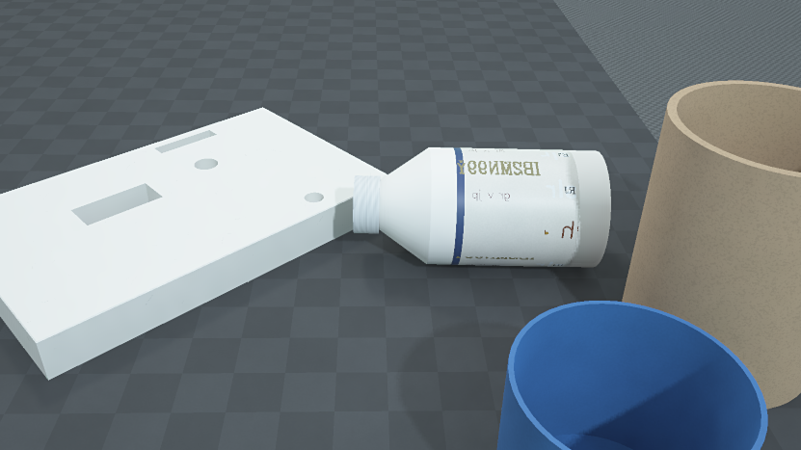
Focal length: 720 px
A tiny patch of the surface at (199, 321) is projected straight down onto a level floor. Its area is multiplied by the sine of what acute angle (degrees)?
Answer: approximately 90°
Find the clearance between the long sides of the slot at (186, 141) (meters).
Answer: approximately 0.01 metres
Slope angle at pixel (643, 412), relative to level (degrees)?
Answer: approximately 89°
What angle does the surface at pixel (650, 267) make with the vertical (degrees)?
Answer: approximately 1°
